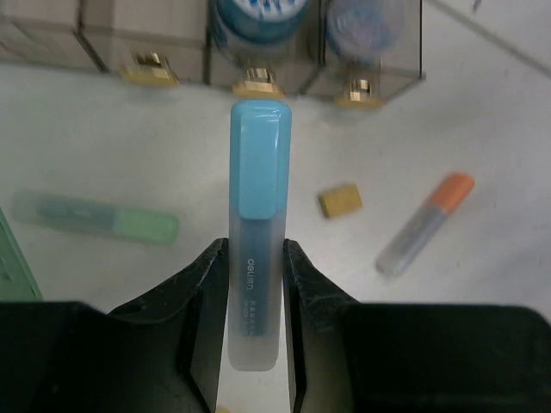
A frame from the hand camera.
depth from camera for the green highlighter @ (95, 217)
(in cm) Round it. I'd say 25 centimeters.
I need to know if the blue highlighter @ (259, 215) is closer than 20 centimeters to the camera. yes
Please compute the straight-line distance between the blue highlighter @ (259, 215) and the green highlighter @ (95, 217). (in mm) About 175 millimeters, straight-line.
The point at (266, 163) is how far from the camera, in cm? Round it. The depth is 13 centimeters.
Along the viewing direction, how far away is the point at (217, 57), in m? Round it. I'd say 0.23 meters.
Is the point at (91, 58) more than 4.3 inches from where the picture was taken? yes
